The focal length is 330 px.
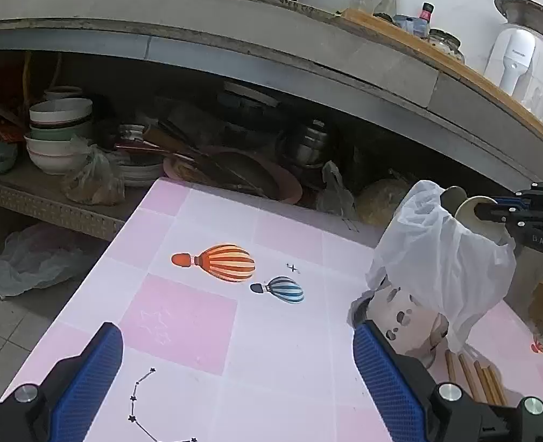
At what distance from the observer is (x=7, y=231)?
0.82 metres

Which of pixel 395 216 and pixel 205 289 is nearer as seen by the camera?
pixel 395 216

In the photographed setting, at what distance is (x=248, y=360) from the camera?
26.7 cm

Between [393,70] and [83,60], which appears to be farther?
[83,60]

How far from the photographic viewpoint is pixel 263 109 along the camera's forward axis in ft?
2.57

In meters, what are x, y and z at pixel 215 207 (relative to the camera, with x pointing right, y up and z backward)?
(-0.076, 0.018, -0.445)

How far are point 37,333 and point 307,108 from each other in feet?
3.00

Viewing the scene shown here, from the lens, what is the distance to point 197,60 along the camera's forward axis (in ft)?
1.30

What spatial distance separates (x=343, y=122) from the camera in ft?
2.82

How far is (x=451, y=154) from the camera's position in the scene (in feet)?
1.47

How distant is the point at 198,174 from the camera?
1.918 ft

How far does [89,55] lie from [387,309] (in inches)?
41.28

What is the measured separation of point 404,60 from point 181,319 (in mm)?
383

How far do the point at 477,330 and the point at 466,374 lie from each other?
11.8cm

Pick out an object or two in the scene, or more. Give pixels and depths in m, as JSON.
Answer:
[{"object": "pink table", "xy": [280, 242], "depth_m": 0.434}]

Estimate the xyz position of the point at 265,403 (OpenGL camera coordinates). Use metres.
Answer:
(-0.002, -0.144, -0.234)

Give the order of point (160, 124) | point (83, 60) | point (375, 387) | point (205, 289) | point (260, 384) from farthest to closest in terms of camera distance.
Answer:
1. point (83, 60)
2. point (160, 124)
3. point (205, 289)
4. point (260, 384)
5. point (375, 387)

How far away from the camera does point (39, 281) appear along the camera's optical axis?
28.45 inches
